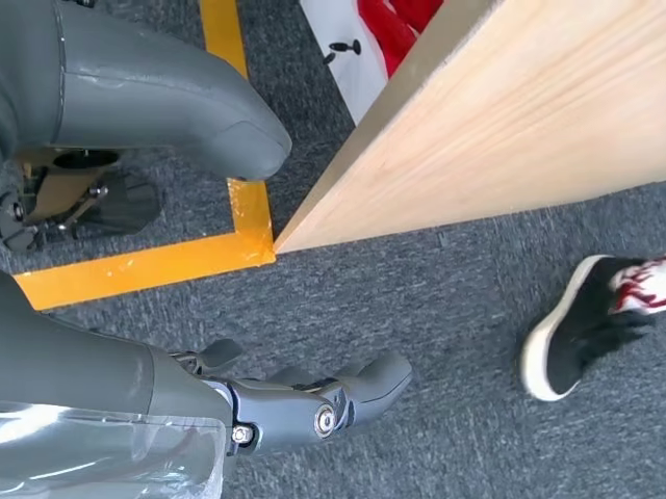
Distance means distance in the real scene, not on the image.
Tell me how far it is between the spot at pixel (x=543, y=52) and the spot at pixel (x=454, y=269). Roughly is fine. 30 inches.
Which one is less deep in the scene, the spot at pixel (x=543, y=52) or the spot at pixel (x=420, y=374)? The spot at pixel (x=543, y=52).
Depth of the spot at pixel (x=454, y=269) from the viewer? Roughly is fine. 36 inches.
